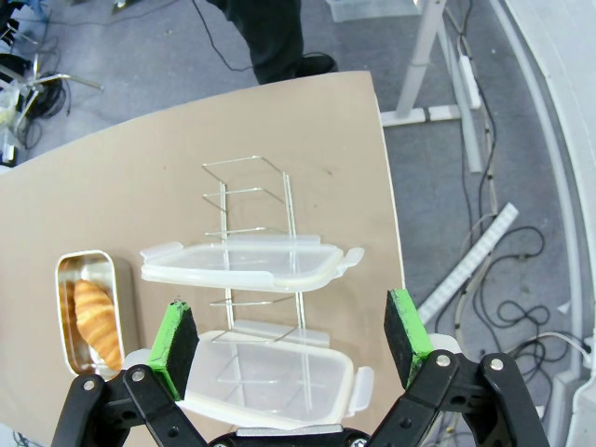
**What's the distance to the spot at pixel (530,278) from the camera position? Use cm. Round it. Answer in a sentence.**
The spot at pixel (530,278) sits about 105 cm away.

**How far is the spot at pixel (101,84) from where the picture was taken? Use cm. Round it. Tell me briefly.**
140 cm from the camera.

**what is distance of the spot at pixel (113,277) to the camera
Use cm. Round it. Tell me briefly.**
42 cm or so.

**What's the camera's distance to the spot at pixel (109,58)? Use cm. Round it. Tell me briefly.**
Roughly 143 cm from the viewpoint.

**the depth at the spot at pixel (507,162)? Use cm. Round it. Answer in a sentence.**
The depth is 112 cm.

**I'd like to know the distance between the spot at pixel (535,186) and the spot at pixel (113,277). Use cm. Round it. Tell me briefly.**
Looks like 138 cm.

